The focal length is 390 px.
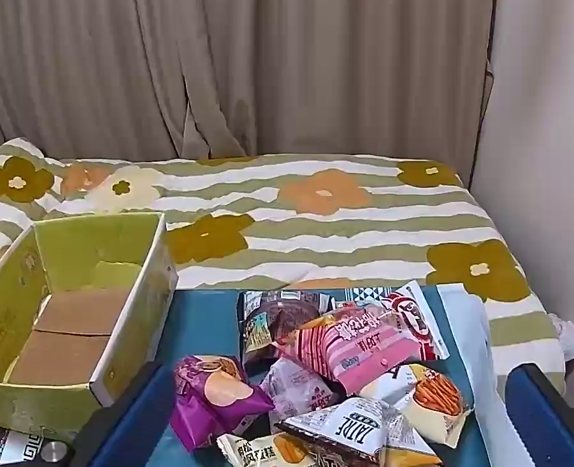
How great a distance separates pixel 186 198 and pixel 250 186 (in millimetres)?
202

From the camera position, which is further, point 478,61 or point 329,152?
point 329,152

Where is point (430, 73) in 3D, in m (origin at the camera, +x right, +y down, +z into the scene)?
(0.512, -0.601, 1.293)

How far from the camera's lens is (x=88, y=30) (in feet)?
4.11

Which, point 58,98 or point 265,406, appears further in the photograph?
point 58,98

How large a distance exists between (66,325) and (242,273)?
437 millimetres

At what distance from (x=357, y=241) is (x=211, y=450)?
2.257 ft

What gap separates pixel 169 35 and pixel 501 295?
52.49 inches

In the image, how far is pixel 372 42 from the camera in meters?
1.27

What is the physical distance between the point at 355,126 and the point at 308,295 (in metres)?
1.14

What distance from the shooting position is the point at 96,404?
0.30 metres

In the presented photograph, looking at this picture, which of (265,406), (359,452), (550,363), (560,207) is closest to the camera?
(359,452)

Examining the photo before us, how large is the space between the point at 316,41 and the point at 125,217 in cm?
104.1

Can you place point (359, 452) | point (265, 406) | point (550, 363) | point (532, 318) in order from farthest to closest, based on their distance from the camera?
point (532, 318) > point (550, 363) > point (265, 406) > point (359, 452)

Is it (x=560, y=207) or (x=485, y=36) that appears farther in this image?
(x=485, y=36)

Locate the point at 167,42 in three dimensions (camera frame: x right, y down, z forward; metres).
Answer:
(-0.450, -0.692, 1.261)

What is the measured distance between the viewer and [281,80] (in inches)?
53.85

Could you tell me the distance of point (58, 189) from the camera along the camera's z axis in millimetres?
1224

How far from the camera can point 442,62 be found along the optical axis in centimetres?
125.1

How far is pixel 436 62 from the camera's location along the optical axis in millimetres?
1261

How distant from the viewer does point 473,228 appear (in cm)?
96.3

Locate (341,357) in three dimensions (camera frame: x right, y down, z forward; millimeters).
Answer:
(48, 114, 344)

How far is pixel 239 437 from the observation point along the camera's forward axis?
0.33 meters
